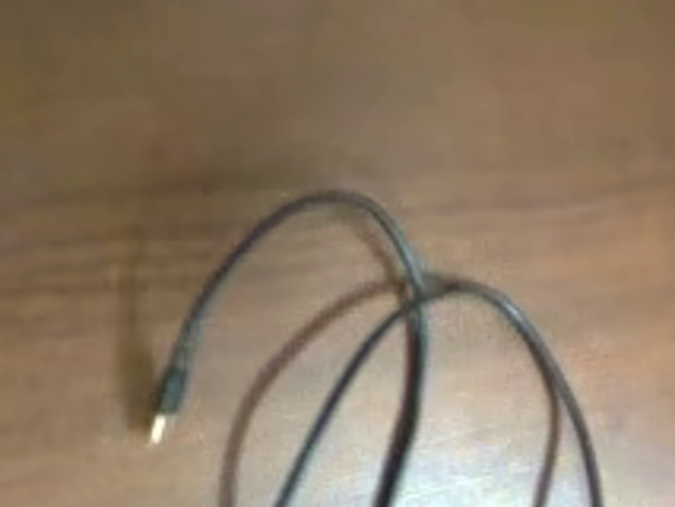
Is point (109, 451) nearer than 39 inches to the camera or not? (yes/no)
Yes
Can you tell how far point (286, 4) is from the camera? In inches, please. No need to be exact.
19 inches
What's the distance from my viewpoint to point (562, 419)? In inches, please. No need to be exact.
22 inches
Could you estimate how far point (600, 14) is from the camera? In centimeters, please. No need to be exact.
60 centimeters
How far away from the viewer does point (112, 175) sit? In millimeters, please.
433 millimeters
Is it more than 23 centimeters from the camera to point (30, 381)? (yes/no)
Yes
